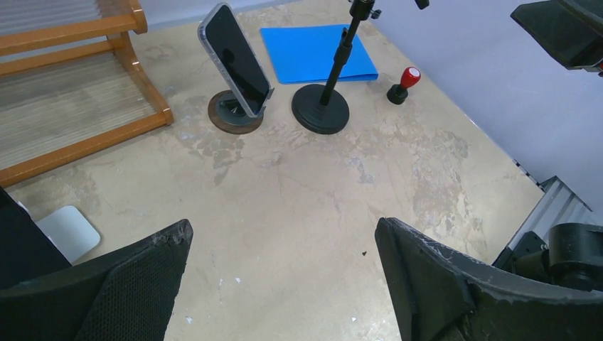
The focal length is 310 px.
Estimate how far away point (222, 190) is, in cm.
45.0
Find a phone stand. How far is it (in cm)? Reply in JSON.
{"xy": [319, 104], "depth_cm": 56.8}
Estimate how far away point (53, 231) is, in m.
0.356
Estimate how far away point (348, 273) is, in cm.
44.2
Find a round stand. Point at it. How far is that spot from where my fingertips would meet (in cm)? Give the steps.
Where the fingertips would meet: at (289, 225), depth ≈ 14.8 cm
Round stand: at (231, 120), depth ≈ 50.3 cm
Forward = object depth − fingertip depth = 50.3 − 14.8 = 35.5 cm
Right of the fingertips ≈ -11.5 cm
Down from the fingertips ≈ -11.2 cm
Straight-line distance = √(forward² + right² + down²) = √(35.5² + (-11.5)² + (-11.2)²) = 39.0 cm
